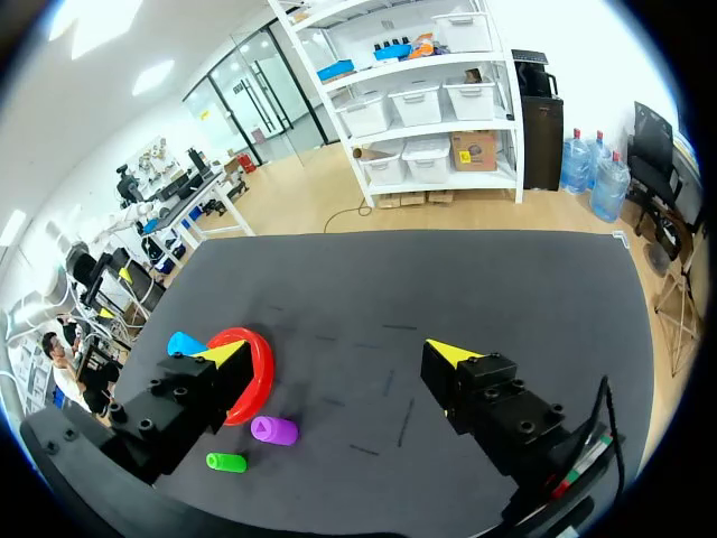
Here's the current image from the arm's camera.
Say the depth of the purple cylinder at [275, 430]. Answer in a sentence.
That's 0.20 m.
Which is the closer of the two, the point at [283, 231] or the point at [295, 429]? Answer in a sentence.
The point at [295, 429] is nearer the lens.
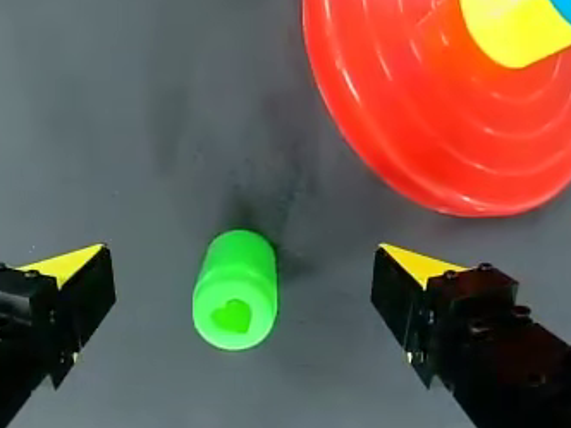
Say the depth of the point at [186, 78]. Answer in a sentence.
That's 0.13 m.
Which is the closer of the two, the small green plastic cylinder at [236, 291] or the point at [466, 164]? Answer in a sentence.
The small green plastic cylinder at [236, 291] is nearer the lens.
